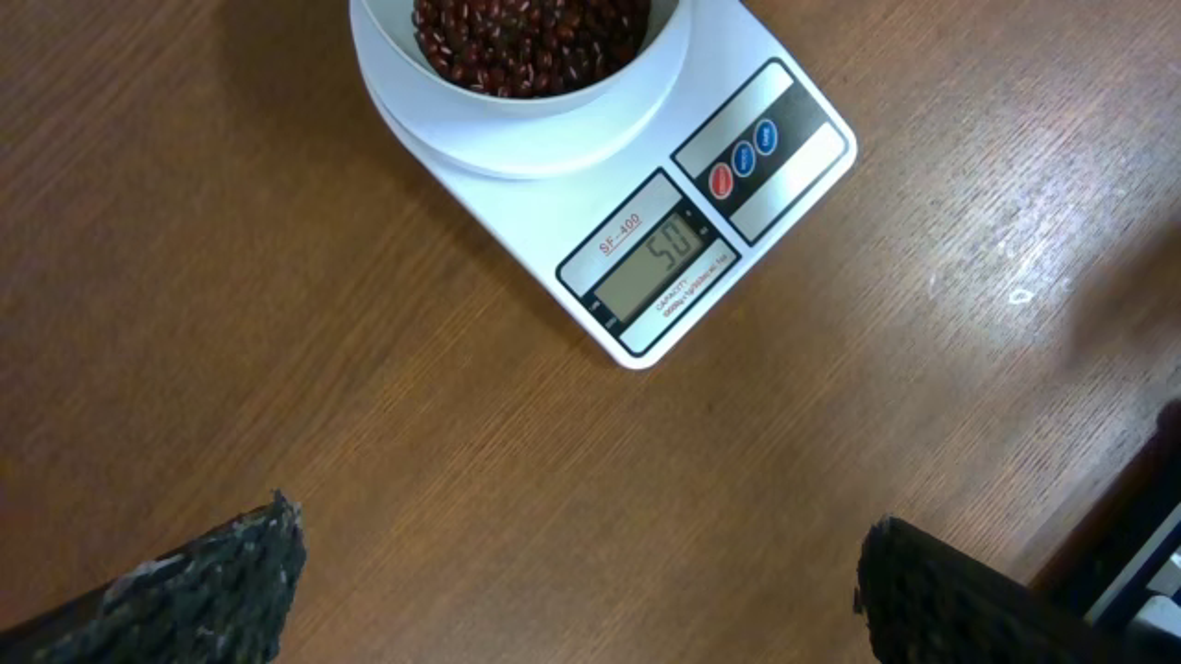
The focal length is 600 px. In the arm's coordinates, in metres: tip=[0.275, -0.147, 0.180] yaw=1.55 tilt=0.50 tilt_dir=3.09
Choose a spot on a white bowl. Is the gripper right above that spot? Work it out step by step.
White bowl: at (530, 107)
Going straight down, the gripper lands at: (583, 419)
Gap right in the picture ≈ -0.019 m
Gap up in the picture ≈ 0.117 m
Picture right, in the arm's axes = (cos(yaw), sin(yaw)) = (cos(1.55), sin(1.55)) = (0.021, 1.000)
Picture up, in the arm's axes = (-sin(yaw), cos(yaw)) = (-1.000, 0.021)
Move = gap right · picture right + gap up · picture up = -0.019 · (0.021, 1.000) + 0.117 · (-1.000, 0.021) = (-0.117, -0.017) m
New position = tip + move = (0.275, -0.147) + (-0.117, -0.017) = (0.158, -0.164) m
Length of the move = √((-0.117)² + (-0.017)²) = 0.118 m
Lined up (within 0.02 m)? 0.118 ≥ 0.02, so no
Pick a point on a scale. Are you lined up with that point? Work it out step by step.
Scale: at (637, 192)
Going straight down, the gripper lands at: (583, 419)
Gap right in the picture ≈ 0.024 m
Gap up in the picture ≈ 0.104 m
Picture right, in the arm's axes = (cos(yaw), sin(yaw)) = (cos(1.55), sin(1.55)) = (0.021, 1.000)
Picture up, in the arm's axes = (-sin(yaw), cos(yaw)) = (-1.000, 0.021)
Move = gap right · picture right + gap up · picture up = 0.024 · (0.021, 1.000) + 0.104 · (-1.000, 0.021) = (-0.103, 0.026) m
New position = tip + move = (0.275, -0.147) + (-0.103, 0.026) = (0.172, -0.121) m
Length of the move = √((-0.103)² + 0.026²) = 0.106 m
Lined up (within 0.02 m)? 0.106 ≥ 0.02, so no
